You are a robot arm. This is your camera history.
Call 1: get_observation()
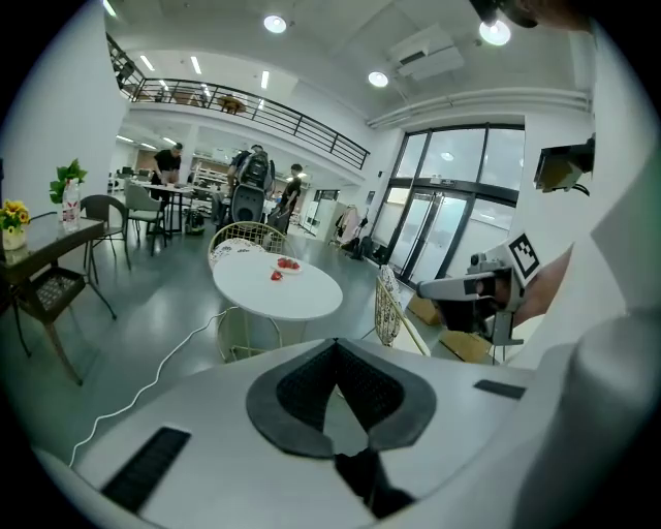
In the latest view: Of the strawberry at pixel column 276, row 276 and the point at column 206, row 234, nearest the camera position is the strawberry at pixel column 276, row 276.
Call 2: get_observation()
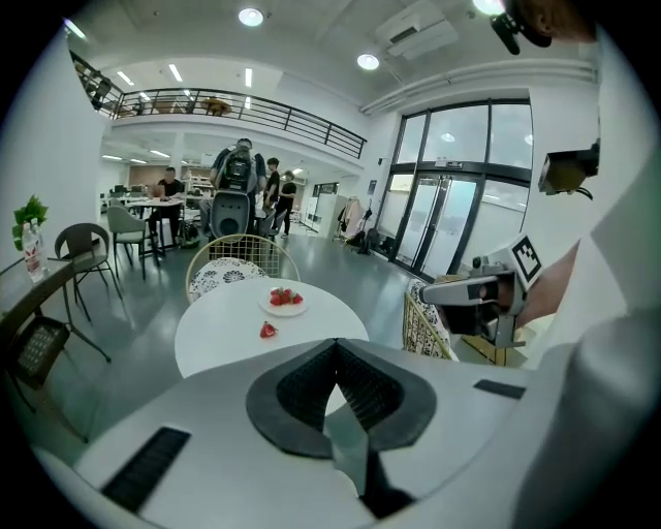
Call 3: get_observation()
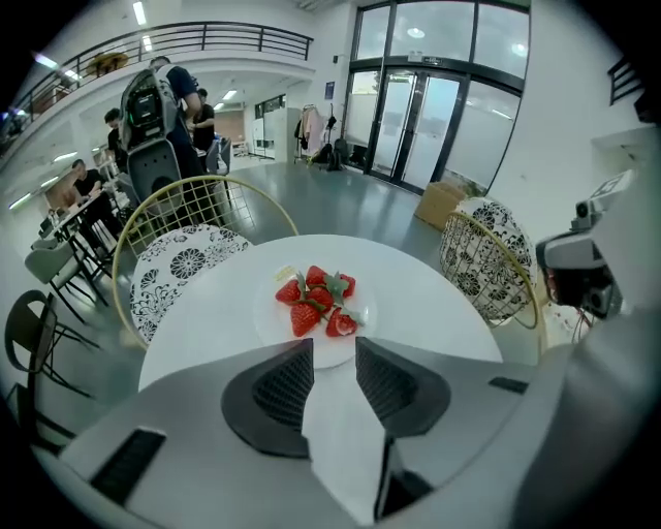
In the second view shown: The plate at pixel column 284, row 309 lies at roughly 1.4 feet from the camera.
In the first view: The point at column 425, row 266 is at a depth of 10.8 feet.
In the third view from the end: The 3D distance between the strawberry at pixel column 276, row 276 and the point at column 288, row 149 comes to 15.0 feet.
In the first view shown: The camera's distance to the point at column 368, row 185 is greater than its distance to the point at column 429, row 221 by 4.5 feet.
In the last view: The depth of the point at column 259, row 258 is 0.8 feet.
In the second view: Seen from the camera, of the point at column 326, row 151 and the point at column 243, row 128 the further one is the point at column 326, row 151.
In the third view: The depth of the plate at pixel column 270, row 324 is 0.5 feet.
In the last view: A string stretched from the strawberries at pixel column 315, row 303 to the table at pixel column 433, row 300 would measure 0.6 feet.
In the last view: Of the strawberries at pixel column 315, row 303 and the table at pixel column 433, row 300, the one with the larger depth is the table.
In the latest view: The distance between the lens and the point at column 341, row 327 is 0.5 feet.
